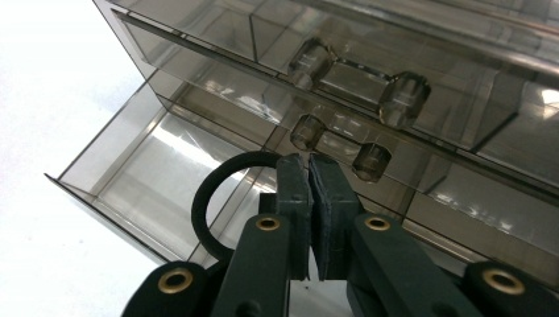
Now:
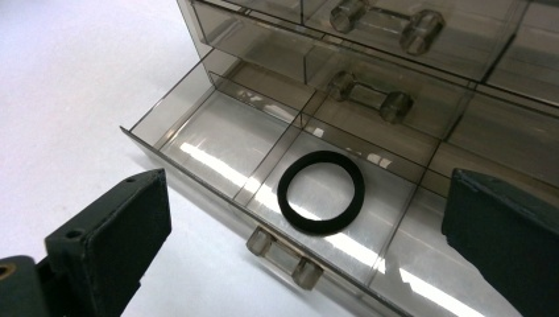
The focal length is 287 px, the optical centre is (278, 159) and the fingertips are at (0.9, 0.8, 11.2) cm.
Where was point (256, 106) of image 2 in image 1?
[213, 132]
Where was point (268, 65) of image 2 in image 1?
[220, 94]
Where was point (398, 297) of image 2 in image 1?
out of view
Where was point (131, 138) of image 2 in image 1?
[60, 187]
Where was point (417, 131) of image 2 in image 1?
[393, 180]
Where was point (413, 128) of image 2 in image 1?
[389, 177]
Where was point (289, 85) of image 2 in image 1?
[247, 113]
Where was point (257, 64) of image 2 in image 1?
[208, 90]
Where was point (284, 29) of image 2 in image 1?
[229, 60]
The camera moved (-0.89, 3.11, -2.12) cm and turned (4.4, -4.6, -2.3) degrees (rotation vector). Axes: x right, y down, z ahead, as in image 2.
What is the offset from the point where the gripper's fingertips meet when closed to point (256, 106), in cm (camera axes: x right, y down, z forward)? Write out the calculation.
Match in image 1: (213, 132)
Lens distortion: small
With the camera's turn undone = (213, 132) rotated by (-4.4, 4.6, 2.3) degrees = (238, 152)
Parallax in y = 152 - 106 = 46 px
Pixels from centre = 152 - 159 = -7 px
Depth = (focal length · move down - pixels from centre · move ahead) / parallax = (287 · 3.11 - (-7) · (-2.12)) / 46 = (892.57 - 14.84) / 46 = 877.73 / 46 = 19.1 cm
Right of the camera = (x - centre x) · depth / focal length = (256 - 278) · 19.1 / 287 = -1.5 cm
Down from the camera = (y - centre y) · depth / focal length = (106 - 159) · 19.1 / 287 = -3.5 cm
From the fingertips = (right, down, depth) - fingertips = (-1.5, -3.5, 19.1) - (0.9, 0.8, 11.2) = (-2.4, -4.3, 7.9) cm
Between the fingers? no
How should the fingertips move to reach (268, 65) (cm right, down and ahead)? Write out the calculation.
Match in image 1: (220, 94)
Lens distortion: small
With the camera's turn undone = (220, 94) rotated by (-4.4, 4.6, 2.3) degrees = (246, 116)
Parallax in y = 116 - 65 = 51 px
Pixels from centre = 116 - 159 = -43 px
Depth = (focal length · move down - pixels from centre · move ahead) / parallax = (287 · 3.11 - (-43) · (-2.12)) / 51 = (892.57 - 91.16) / 51 = 801.41 / 51 = 15.7 cm
Right of the camera = (x - centre x) · depth / focal length = (268 - 278) · 15.7 / 287 = -0.5 cm
Down from the camera = (y - centre y) · depth / focal length = (65 - 159) · 15.7 / 287 = -5.1 cm
From the fingertips = (right, down, depth) - fingertips = (-0.5, -5.1, 15.7) - (0.9, 0.8, 11.2) = (-1.4, -5.9, 4.5) cm
Between the fingers? no
